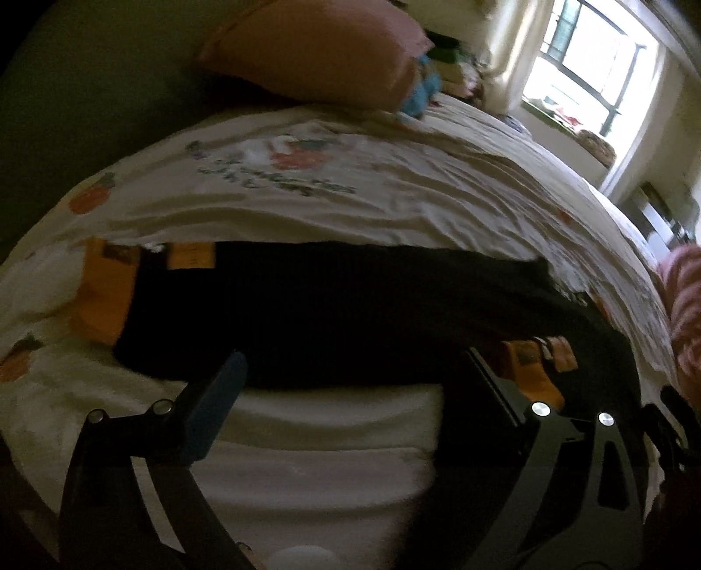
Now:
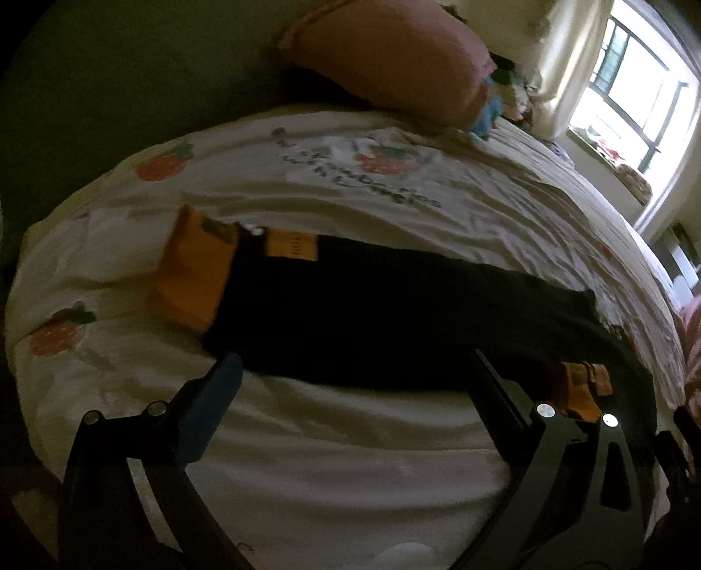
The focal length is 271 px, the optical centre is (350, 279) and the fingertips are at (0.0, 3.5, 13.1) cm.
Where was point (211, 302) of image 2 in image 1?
[119, 319]
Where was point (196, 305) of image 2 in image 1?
[107, 324]
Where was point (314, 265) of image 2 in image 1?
[213, 272]
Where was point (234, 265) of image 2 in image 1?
[137, 283]
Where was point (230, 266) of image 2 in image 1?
[133, 285]
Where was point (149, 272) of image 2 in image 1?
[72, 300]
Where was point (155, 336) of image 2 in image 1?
[83, 354]
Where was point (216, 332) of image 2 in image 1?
[127, 345]
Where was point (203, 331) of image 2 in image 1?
[113, 346]
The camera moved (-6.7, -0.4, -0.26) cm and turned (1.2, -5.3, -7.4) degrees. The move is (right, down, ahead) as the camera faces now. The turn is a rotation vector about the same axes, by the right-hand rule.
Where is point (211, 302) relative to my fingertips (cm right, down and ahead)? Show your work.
Same point in image 1: (119, 319)
Lens distortion: too large to triangulate
Depth by eye ≈ 15.8 cm
Right of the camera ≈ -9.0 cm
Down from the camera ≈ 1.5 cm
Offset = (right, down, depth) − fingertips = (-9.0, 1.5, 15.8) − (0.0, 3.5, 13.1) = (-9.0, -2.0, 2.7) cm
Between the fingers? no
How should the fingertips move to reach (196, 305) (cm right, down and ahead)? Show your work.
Same point in image 1: (107, 324)
Lens distortion: too large to triangulate
Depth by eye ≈ 14.8 cm
Right of the camera ≈ -9.5 cm
Down from the camera ≈ 1.7 cm
Offset = (right, down, depth) − fingertips = (-9.5, 1.7, 14.8) − (0.0, 3.5, 13.1) = (-9.5, -1.8, 1.7) cm
Between the fingers? no
